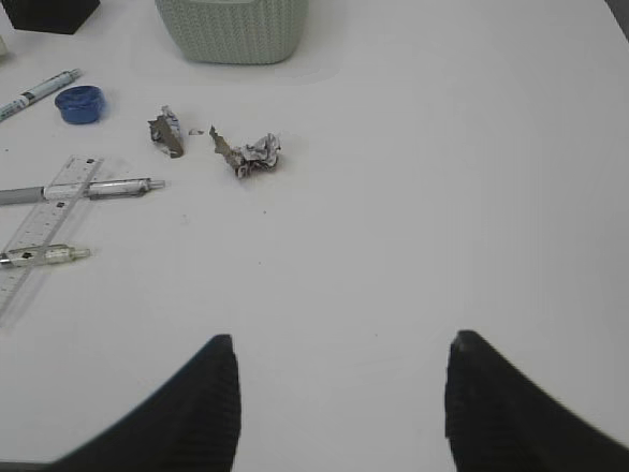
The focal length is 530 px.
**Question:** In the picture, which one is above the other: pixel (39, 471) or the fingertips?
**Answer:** The fingertips.

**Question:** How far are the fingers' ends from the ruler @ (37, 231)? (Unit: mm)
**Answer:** Approx. 372 millimetres.

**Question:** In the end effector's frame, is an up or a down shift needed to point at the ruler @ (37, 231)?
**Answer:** Down.

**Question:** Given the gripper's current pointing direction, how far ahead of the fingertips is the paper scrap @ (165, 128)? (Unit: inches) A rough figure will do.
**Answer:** Approx. 15 inches.

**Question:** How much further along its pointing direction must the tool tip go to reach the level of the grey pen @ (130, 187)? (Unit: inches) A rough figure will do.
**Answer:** Approx. 13 inches.

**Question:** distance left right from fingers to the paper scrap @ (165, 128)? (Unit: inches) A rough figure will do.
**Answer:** Left 6 inches.

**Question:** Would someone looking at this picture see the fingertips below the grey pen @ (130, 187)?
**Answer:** Yes.

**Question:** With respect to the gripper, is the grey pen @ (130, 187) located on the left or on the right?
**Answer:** Left.

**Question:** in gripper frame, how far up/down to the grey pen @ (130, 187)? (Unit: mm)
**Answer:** Down 72 millimetres.

